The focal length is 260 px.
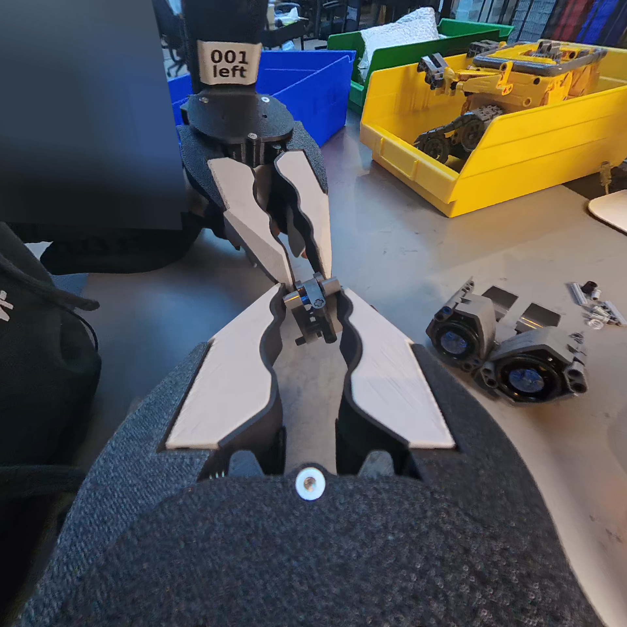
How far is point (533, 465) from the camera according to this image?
15.4 cm

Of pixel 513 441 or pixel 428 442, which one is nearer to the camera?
pixel 428 442

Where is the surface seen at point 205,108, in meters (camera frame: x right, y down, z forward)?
(-0.072, -0.137, 0.176)

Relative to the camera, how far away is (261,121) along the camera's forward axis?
0.603 feet

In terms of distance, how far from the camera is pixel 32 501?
159 mm

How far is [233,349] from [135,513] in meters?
0.048

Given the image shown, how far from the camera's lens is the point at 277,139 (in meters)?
0.184

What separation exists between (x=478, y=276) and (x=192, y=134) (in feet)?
0.857

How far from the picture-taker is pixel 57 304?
188 millimetres

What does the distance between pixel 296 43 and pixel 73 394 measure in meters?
2.914

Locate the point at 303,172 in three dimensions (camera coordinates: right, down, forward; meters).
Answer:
(-0.007, -0.097, 0.180)

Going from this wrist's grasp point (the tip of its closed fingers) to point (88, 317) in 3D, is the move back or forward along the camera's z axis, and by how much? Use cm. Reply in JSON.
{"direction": "forward", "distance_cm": 9.8}

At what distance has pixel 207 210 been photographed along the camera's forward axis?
0.230 meters

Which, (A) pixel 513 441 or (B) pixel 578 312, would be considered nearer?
(A) pixel 513 441

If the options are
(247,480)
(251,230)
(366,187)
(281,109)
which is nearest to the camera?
(247,480)

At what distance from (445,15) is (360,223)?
349.5 cm

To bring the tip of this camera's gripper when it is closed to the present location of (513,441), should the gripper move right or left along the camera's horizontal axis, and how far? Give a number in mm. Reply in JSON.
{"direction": "right", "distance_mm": 124}

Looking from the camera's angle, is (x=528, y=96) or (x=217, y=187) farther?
(x=528, y=96)

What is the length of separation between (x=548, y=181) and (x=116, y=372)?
1.636ft

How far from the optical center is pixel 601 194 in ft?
1.034

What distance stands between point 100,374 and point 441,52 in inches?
27.43

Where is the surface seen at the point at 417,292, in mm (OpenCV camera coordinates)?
(96, -19, 242)

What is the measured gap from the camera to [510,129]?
0.763 feet

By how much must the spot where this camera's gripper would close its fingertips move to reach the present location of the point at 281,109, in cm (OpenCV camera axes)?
(-2.3, -13.6, 4.1)

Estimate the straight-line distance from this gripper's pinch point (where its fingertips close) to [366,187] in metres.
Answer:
0.277

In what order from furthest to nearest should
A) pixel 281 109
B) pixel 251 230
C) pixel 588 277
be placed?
pixel 588 277
pixel 281 109
pixel 251 230

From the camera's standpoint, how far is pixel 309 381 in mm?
197
